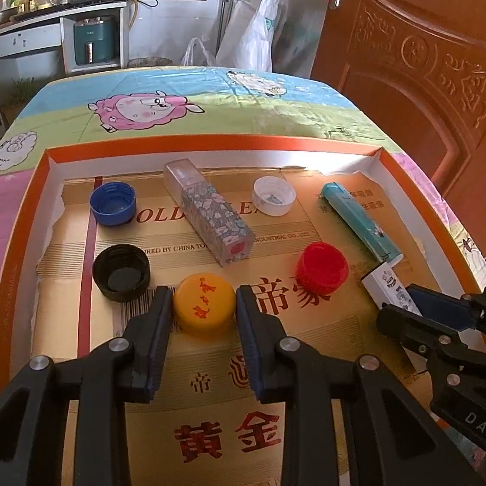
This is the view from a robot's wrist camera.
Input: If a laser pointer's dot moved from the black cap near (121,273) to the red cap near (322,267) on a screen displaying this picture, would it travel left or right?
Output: right
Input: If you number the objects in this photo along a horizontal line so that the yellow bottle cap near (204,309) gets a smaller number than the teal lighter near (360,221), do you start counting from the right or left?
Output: left
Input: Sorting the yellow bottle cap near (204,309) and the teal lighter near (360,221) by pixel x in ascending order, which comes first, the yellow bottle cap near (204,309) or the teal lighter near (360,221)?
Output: the yellow bottle cap
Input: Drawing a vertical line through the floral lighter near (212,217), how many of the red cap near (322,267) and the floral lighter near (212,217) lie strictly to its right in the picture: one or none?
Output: one
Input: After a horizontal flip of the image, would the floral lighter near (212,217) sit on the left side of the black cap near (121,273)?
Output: yes
